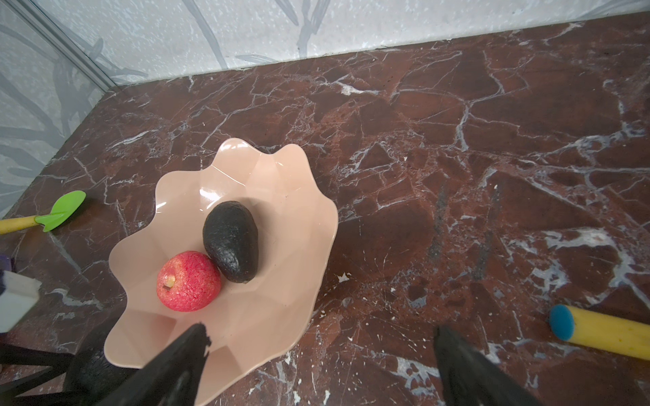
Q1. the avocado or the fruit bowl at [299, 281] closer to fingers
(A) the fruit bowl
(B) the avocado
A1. A

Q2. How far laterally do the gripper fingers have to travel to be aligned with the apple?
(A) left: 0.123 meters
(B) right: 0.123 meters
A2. A

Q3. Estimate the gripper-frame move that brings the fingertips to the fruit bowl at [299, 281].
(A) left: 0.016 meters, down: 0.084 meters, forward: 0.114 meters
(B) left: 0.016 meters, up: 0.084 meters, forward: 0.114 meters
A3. A

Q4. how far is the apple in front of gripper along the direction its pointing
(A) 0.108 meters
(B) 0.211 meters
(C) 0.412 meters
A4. A

